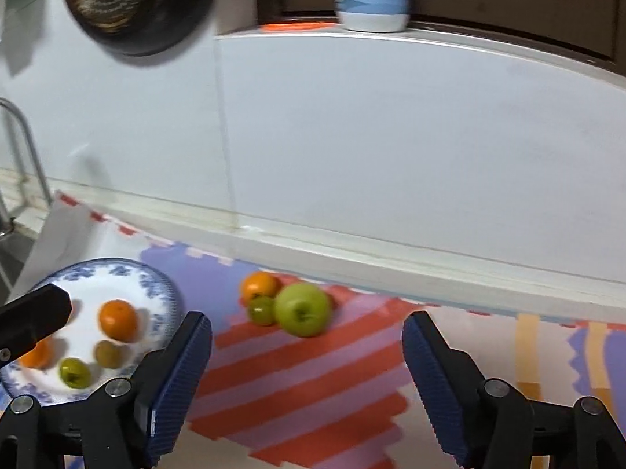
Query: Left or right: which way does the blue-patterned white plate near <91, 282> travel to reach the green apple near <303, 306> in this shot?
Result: right
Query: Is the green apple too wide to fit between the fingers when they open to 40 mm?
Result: yes
